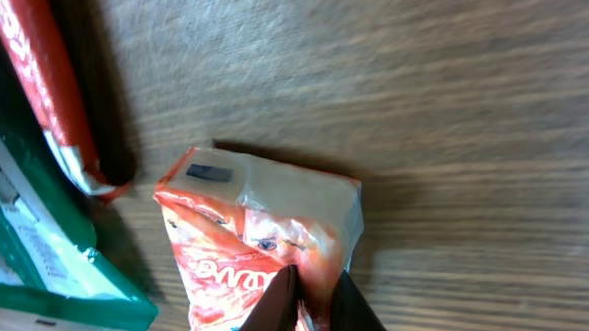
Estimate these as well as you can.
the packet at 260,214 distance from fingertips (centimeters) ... 2.8
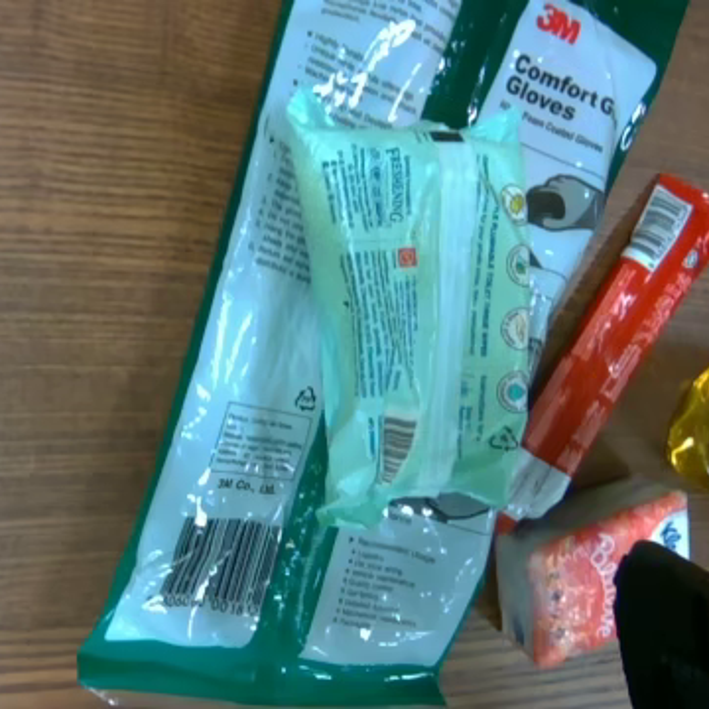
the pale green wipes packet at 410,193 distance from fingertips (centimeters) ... 12.0
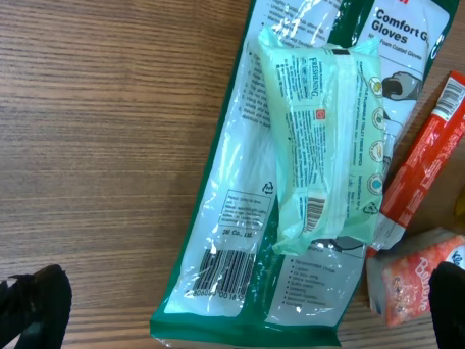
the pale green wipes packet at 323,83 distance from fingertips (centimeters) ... 12.0
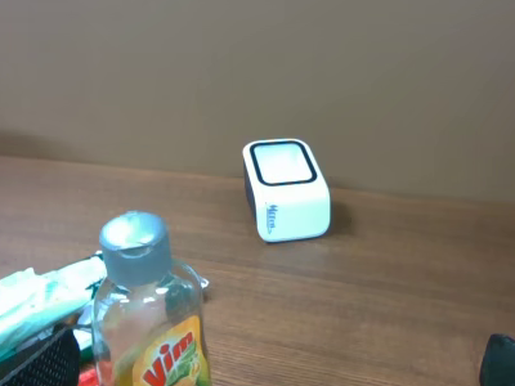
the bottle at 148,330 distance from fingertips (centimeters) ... 12.5
